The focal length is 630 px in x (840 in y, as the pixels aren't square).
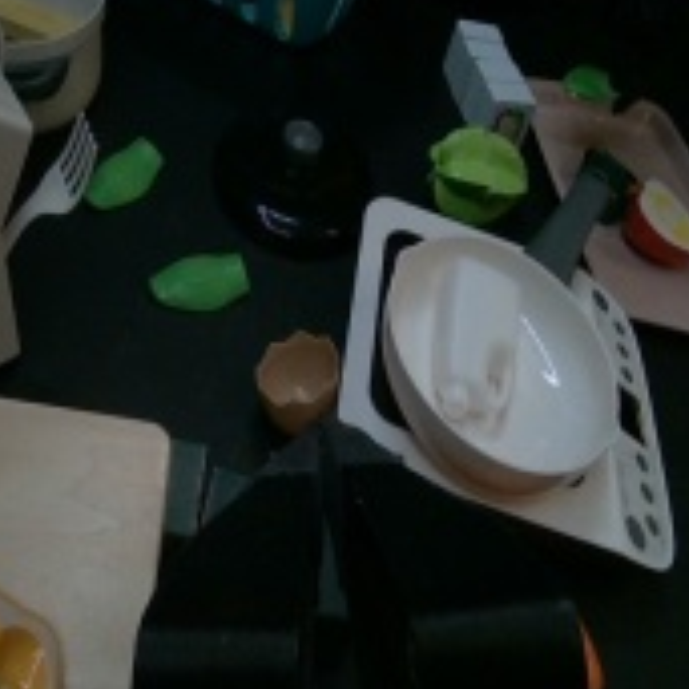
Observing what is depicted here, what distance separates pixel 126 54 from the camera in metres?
0.461

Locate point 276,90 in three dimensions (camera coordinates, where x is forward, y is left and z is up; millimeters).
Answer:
(485, 53, 147)

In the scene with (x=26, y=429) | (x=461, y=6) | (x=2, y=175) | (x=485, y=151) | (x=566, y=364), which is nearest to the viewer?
(x=26, y=429)

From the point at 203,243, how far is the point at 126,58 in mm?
155

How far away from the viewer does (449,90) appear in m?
0.548

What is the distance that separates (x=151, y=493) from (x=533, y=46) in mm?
564

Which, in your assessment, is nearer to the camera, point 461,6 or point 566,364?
point 566,364

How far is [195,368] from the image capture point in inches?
13.25

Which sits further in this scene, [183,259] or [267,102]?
[267,102]

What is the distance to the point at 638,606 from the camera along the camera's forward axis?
0.339 meters

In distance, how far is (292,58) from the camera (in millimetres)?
513

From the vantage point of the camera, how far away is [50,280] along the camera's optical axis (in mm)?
340

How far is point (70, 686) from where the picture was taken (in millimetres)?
146

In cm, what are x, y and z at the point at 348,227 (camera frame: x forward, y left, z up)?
(41.2, -0.2, 5.7)

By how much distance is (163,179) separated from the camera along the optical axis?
0.404 meters

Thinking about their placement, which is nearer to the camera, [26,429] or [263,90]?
[26,429]

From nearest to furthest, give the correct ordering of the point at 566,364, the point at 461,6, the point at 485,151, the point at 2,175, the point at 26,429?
1. the point at 26,429
2. the point at 2,175
3. the point at 566,364
4. the point at 485,151
5. the point at 461,6

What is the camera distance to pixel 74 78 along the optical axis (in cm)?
38.7

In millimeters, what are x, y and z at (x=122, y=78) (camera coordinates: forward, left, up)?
(445, 161, 145)

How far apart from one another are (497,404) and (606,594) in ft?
0.317

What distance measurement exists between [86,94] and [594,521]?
1.180 feet

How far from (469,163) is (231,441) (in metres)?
0.234

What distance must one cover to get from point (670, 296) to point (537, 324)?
18.5cm
